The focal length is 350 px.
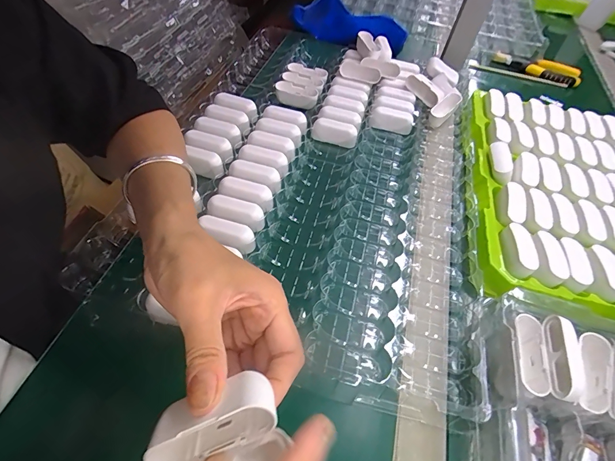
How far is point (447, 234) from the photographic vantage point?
40.8 centimetres

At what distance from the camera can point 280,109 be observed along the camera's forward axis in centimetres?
49.2

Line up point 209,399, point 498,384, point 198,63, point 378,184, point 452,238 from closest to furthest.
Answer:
1. point 209,399
2. point 498,384
3. point 452,238
4. point 378,184
5. point 198,63

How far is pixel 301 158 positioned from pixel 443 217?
0.640ft

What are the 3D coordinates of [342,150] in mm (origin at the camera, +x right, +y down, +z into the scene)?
(49, -114, 490)

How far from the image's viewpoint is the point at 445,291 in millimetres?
361

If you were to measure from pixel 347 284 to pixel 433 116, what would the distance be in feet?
1.074

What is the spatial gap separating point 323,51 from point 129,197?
1.624 feet

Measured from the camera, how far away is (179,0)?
872mm

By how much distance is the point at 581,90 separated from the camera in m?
0.665

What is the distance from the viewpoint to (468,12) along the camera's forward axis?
620 millimetres

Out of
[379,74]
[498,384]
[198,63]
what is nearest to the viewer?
[498,384]

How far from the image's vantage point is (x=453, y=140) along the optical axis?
0.529 meters

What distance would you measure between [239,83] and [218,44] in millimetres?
694

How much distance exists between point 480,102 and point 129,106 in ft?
1.709

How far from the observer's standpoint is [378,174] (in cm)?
46.6

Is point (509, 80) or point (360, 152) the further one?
point (509, 80)

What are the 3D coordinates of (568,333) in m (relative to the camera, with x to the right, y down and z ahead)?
(0.203, 0.080, 0.270)

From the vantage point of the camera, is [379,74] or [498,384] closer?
[498,384]

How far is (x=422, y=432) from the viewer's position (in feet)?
0.931

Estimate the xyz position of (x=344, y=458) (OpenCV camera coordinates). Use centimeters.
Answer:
(3.1, 18.9, 28.6)

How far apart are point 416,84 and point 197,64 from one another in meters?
0.752

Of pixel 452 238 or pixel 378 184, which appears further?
pixel 378 184
